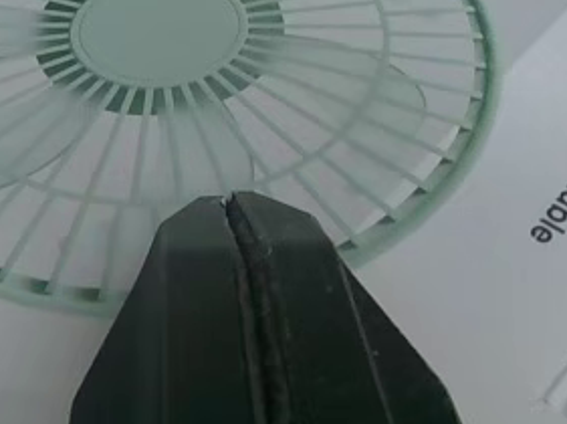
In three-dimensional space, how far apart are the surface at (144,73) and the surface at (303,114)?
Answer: 2.8 centimetres
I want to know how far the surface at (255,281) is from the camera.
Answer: 7.9 centimetres
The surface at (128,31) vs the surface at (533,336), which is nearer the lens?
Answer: the surface at (533,336)
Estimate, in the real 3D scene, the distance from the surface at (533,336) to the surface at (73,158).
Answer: 6.9 centimetres
